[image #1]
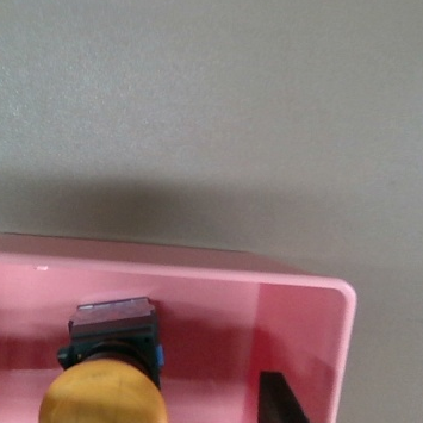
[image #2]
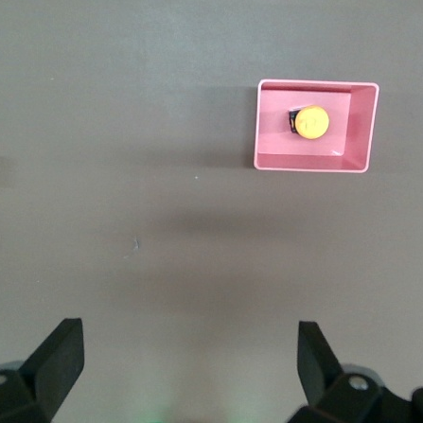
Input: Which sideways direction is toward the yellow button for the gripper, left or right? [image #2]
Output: right
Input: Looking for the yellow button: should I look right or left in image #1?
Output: left
